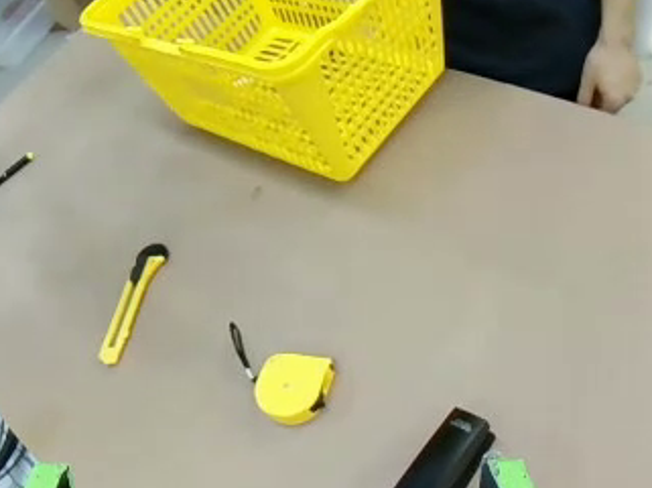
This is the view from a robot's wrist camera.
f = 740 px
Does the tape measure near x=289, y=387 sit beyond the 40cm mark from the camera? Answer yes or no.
yes
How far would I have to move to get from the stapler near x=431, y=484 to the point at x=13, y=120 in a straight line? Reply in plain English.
The estimated distance from the point at x=13, y=120 to the stapler near x=431, y=484 is 89.2cm.
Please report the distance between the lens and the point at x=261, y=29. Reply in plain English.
Looking through the camera, the point at x=261, y=29 is about 94.1cm away.
